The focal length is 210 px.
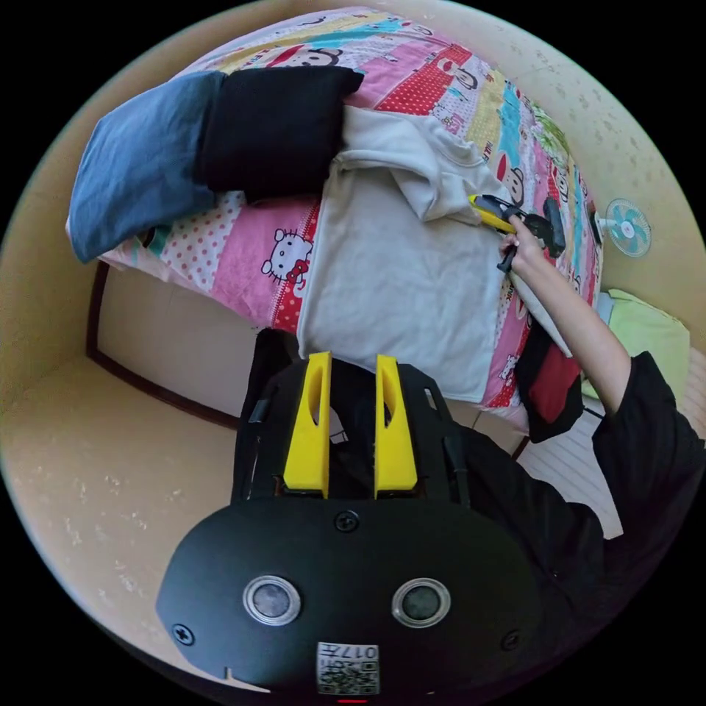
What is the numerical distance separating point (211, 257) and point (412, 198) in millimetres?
342

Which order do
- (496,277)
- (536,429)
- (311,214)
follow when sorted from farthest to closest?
(536,429) > (496,277) > (311,214)

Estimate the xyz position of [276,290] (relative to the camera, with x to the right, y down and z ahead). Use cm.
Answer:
(-12.7, -10.6, 30.0)

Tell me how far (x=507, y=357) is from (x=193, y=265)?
748 mm

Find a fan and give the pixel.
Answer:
(624, 227)

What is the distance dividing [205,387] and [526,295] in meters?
1.340

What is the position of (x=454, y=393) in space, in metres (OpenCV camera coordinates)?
(0.237, 0.084, 0.468)

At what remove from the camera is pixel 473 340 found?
1.412 feet

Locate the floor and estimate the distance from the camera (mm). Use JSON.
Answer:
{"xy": [173, 346], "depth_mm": 770}

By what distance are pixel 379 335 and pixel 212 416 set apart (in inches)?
38.35

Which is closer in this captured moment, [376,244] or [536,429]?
[376,244]

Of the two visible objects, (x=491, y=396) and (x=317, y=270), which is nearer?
(x=317, y=270)

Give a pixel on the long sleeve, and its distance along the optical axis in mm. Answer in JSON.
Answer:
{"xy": [401, 273], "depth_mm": 339}

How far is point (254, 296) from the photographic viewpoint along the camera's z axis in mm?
298

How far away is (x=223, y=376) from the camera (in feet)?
2.872

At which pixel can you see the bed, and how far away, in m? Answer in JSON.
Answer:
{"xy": [243, 245], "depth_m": 0.261}

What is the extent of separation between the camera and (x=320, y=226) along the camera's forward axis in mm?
268

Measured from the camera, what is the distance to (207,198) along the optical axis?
189 millimetres

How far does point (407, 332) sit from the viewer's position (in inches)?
14.81

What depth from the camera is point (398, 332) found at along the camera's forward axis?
0.372 m

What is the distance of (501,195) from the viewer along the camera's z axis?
34.0 cm
